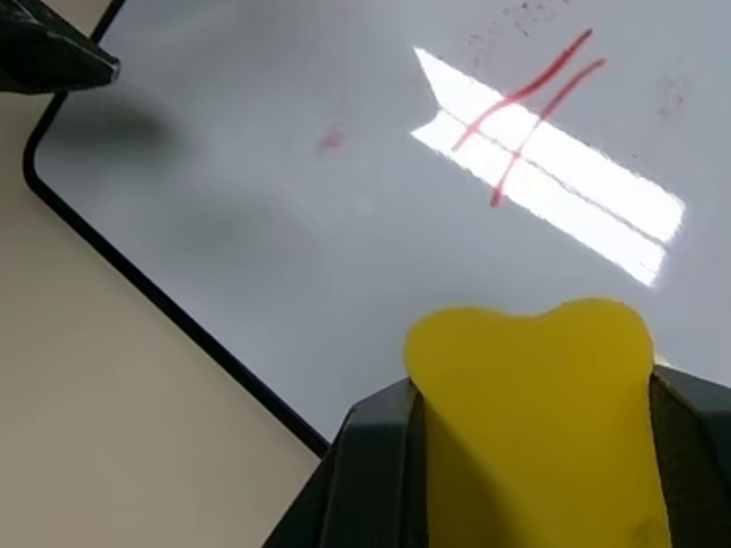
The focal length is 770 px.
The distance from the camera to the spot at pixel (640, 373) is 9.3 cm.
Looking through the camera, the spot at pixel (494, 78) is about 18.5 cm away.
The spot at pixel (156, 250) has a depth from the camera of 22.0 cm.
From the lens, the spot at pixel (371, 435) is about 8.0 cm away.
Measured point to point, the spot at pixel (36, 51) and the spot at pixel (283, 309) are 7.8 cm apart.
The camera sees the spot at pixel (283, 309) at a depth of 19.9 cm.
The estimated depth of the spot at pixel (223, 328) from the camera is 20.5 cm.
